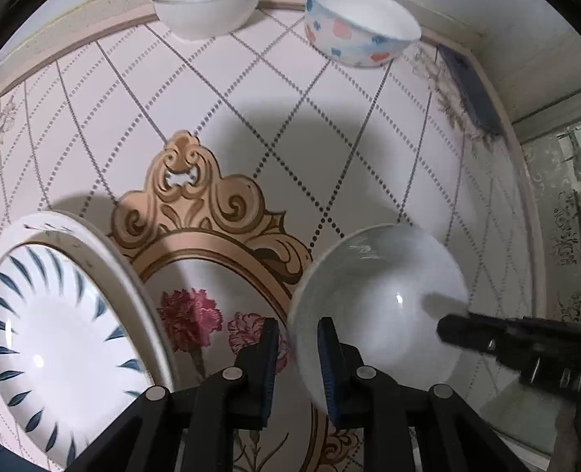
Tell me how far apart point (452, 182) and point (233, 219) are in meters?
0.211

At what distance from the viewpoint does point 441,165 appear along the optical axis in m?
0.215

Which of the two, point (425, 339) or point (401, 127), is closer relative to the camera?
point (425, 339)

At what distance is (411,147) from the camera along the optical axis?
0.209 metres

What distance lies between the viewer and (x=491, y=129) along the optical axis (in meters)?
0.246

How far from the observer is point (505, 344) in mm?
90

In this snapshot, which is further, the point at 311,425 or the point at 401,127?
the point at 401,127

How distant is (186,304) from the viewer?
159mm

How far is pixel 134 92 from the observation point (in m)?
0.168

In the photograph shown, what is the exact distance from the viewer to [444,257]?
0.140 meters

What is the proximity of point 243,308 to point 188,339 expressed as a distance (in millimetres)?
46

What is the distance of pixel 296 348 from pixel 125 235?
141 mm

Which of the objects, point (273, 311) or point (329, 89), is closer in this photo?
point (273, 311)

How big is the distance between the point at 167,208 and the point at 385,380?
166 mm

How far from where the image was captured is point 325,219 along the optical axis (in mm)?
184

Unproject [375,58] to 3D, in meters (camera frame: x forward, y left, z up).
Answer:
(0.219, -0.090, 0.199)

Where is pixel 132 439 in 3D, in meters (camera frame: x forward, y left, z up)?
(0.041, 0.044, -0.053)
